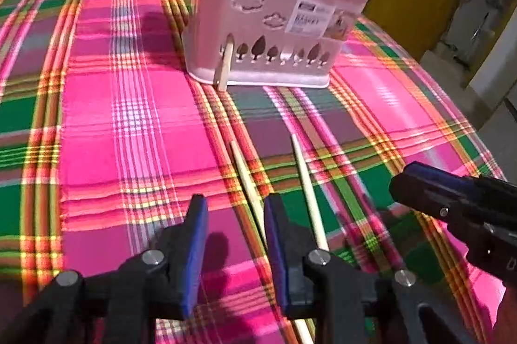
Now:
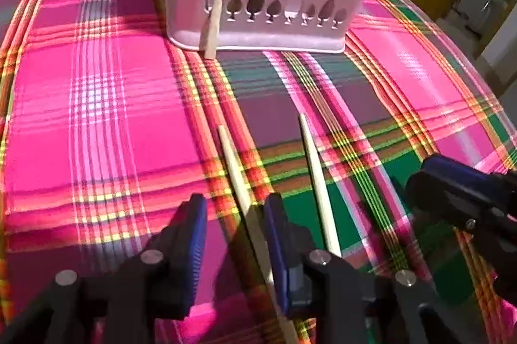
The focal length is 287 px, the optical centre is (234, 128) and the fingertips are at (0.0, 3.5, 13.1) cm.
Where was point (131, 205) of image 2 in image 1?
[167, 196]
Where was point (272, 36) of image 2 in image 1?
[270, 74]
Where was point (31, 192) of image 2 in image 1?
[83, 185]
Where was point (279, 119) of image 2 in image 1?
[276, 137]
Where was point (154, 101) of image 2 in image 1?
[181, 121]
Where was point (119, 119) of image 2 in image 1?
[155, 133]
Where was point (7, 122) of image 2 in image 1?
[58, 130]
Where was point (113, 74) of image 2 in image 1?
[147, 99]
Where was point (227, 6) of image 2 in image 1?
[236, 50]
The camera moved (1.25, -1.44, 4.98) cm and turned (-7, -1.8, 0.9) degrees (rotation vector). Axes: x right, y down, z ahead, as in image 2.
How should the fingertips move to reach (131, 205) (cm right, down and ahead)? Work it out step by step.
Match in image 1: (167, 196)
Lens distortion: too large to triangulate
Depth ~ 12.1 cm
Right of the camera ~ -4.7 cm
Down from the camera ~ 3.5 cm
From the fingertips = (right, down, depth) - fingertips = (-4.7, 3.5, 12.1) - (0.0, 3.5, 13.1) = (-4.7, 0.0, -1.0) cm
Between the fingers? maybe
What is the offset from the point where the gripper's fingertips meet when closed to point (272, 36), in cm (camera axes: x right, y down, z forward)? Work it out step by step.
Match in image 1: (270, 74)
Lens distortion: small
Corrected for the turn = (270, 74) rotated by (7, 1.8, -0.9) degrees = (279, 36)
Disparity in x = 279 - 272 = 7 px, too small to triangulate
Depth ~ 20.0 cm
Right of the camera ~ 2.8 cm
Down from the camera ~ -6.7 cm
From the fingertips = (right, down, depth) - fingertips = (2.8, -6.7, 20.0) - (0.0, 3.5, 13.1) = (2.8, -10.2, 6.9) cm
Between the fingers? no
